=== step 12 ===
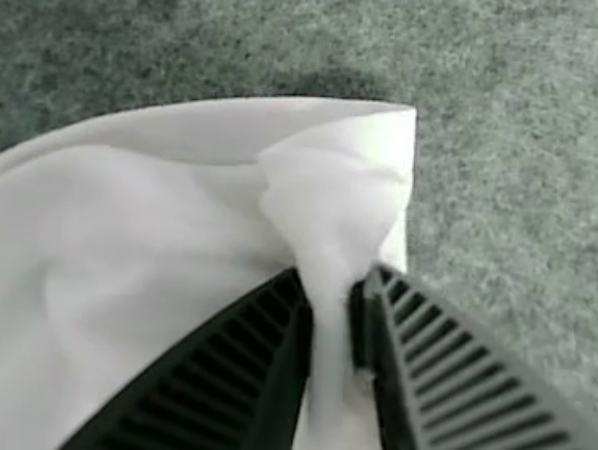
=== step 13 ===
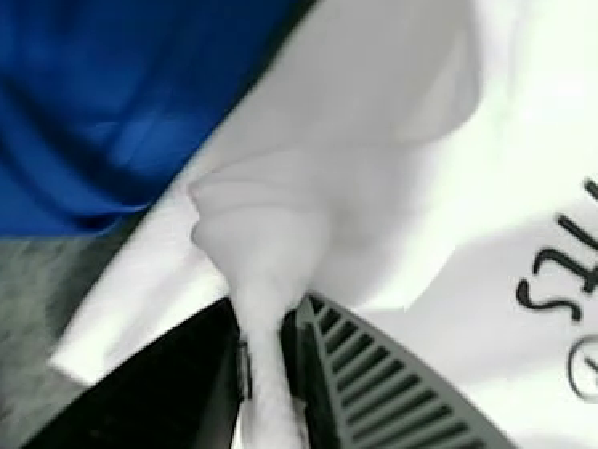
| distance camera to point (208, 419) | 0.097 m. |
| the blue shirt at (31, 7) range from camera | 0.138 m. |
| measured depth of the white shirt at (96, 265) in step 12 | 0.145 m. |
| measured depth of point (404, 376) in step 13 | 0.104 m. |
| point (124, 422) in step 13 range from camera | 0.094 m. |
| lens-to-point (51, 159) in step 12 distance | 0.142 m. |
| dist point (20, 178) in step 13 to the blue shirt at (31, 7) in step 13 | 0.033 m. |
